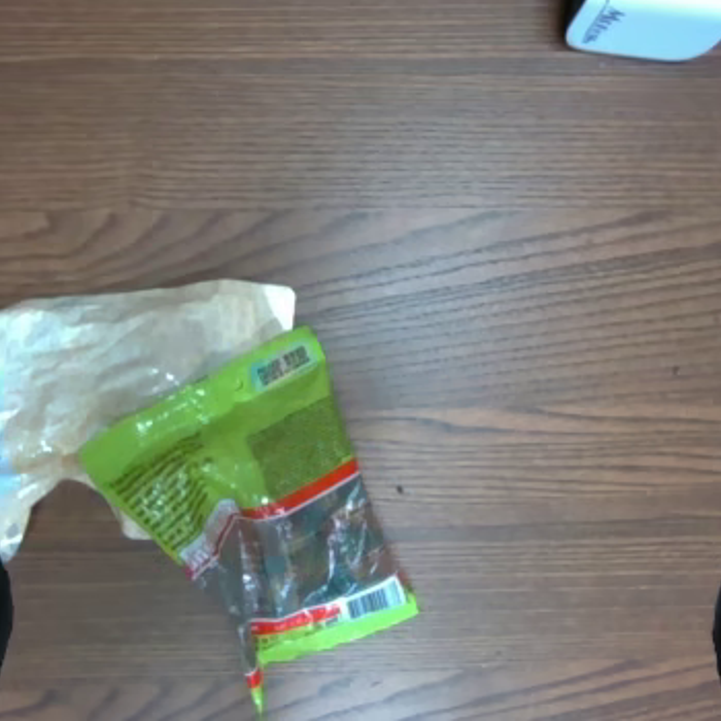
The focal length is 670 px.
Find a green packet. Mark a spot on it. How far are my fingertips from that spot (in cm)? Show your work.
Where the fingertips would meet: at (347, 589), depth ≈ 9.5 cm
Green packet: at (223, 466), depth ≈ 36.2 cm
Forward = object depth − fingertip depth = 36.2 − 9.5 = 26.7 cm
Right of the fingertips ≈ -7.0 cm
Down from the fingertips ≈ 2.8 cm
Total distance = √(forward² + right² + down²) = √(26.7² + (-7.0)² + 2.8²) = 27.7 cm
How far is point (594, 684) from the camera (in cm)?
42.3
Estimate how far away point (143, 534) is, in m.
0.392
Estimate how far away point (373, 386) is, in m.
0.407
